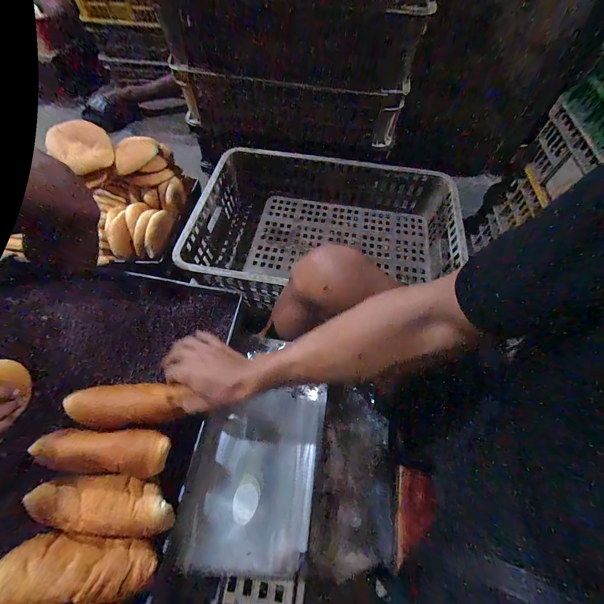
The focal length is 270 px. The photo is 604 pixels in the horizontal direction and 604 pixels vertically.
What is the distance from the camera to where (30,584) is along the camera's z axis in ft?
0.862

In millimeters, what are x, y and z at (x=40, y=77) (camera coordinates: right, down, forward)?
(-1006, -864, 1054)

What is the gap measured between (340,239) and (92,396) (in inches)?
25.67

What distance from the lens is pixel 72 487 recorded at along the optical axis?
31.8 cm

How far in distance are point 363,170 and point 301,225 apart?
0.225 meters

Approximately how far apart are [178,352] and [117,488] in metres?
0.167

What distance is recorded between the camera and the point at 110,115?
1188 mm

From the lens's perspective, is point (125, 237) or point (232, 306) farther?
point (125, 237)

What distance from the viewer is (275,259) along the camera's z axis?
73.5cm

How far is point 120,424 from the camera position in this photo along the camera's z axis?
0.356 metres

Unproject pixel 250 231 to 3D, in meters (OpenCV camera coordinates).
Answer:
(-0.150, -0.204, 0.797)

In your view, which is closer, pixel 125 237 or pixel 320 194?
pixel 125 237

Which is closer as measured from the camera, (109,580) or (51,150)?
(109,580)

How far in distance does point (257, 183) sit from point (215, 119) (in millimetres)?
246

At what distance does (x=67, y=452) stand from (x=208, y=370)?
0.176 m

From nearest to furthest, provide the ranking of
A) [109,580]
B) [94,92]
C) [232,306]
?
1. [109,580]
2. [232,306]
3. [94,92]

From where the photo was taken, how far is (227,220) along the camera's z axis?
0.756 m

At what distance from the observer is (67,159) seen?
692 mm

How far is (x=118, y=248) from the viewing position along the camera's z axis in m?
0.688

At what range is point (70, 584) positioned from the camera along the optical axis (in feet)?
0.892

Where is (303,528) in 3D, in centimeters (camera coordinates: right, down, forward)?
(0.2, 31.1, 37.6)

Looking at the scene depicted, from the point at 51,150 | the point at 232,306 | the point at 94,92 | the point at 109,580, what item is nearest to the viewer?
the point at 109,580

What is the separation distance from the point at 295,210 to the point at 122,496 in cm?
74.1
